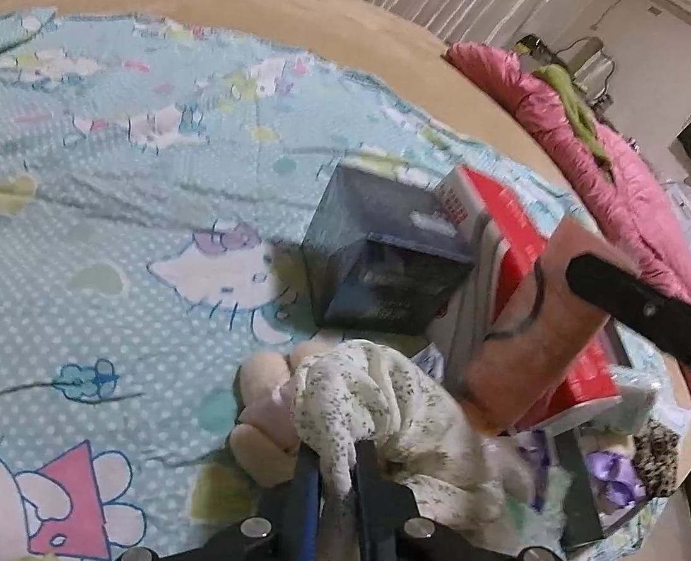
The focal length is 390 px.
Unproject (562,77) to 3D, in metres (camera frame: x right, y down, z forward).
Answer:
(0.666, -0.673, 0.962)

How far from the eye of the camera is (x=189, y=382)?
157 millimetres

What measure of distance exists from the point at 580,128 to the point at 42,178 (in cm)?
125.9

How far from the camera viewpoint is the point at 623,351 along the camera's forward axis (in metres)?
0.382

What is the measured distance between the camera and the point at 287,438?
0.485 ft

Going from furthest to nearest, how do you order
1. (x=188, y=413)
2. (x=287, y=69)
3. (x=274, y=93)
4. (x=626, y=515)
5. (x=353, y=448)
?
(x=287, y=69)
(x=274, y=93)
(x=626, y=515)
(x=188, y=413)
(x=353, y=448)

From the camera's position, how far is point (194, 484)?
0.433 ft

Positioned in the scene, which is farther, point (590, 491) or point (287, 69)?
point (287, 69)

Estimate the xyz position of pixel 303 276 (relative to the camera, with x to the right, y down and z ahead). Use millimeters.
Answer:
(-27, -3, 244)

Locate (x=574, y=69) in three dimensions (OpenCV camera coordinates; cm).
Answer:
(209.1, -209.8, 277.7)

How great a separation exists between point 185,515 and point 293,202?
22.2 centimetres

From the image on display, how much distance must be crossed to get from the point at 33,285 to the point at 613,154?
1.392 meters

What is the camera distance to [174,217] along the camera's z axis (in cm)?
21.7

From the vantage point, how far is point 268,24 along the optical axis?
0.536 meters

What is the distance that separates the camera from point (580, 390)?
161 millimetres

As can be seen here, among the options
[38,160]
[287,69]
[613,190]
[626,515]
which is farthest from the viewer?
[613,190]

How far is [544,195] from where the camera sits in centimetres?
65.7

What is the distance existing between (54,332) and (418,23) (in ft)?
10.435

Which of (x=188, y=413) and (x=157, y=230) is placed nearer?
(x=188, y=413)

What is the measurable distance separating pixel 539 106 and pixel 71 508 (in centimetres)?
122.2

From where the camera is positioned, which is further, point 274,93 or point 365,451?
point 274,93

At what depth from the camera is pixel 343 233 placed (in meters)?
0.209

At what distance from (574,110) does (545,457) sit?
121.3 cm
